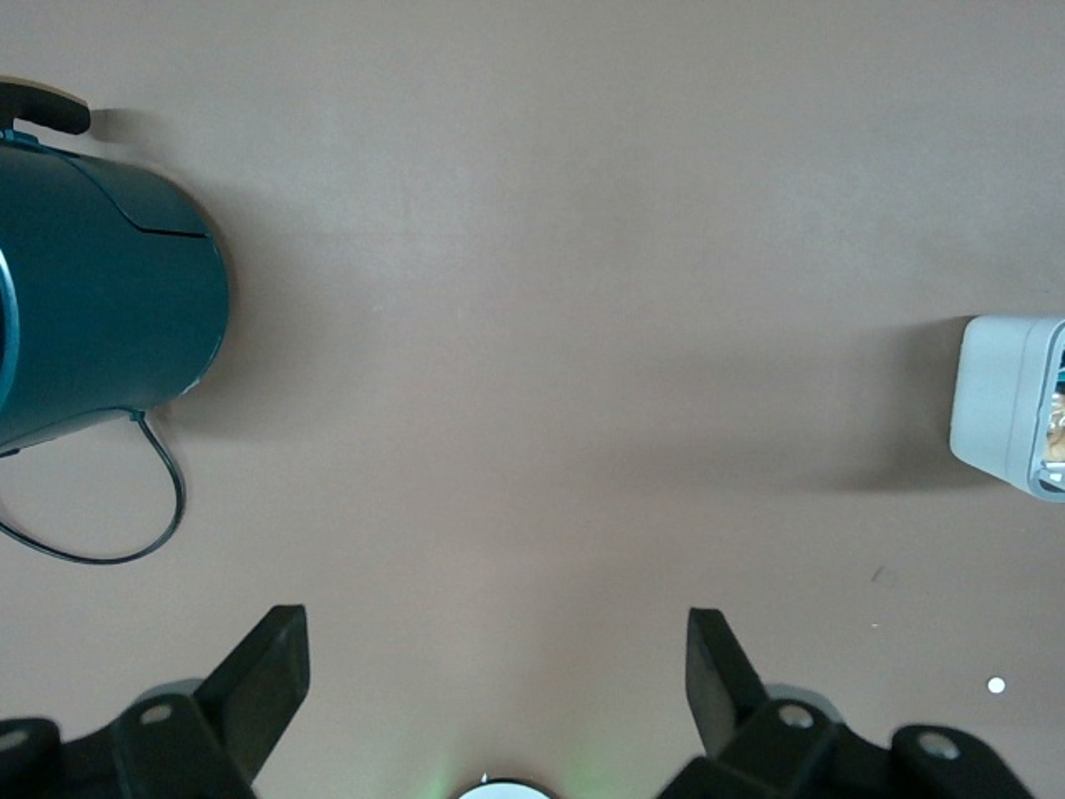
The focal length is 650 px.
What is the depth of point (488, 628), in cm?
67.5
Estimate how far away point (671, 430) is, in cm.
63.0
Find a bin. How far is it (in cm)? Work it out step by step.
Position in the image: (1007, 425)
Opposite edges: (1006, 317), (1006, 481)
Apparent size = 481 − 317 = 164 px
Physical size ≈ 14.1 cm
Depth = focal length × physical size / apparent size = 650 × 14.1 / 164 = 55.9 cm
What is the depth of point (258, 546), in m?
0.662
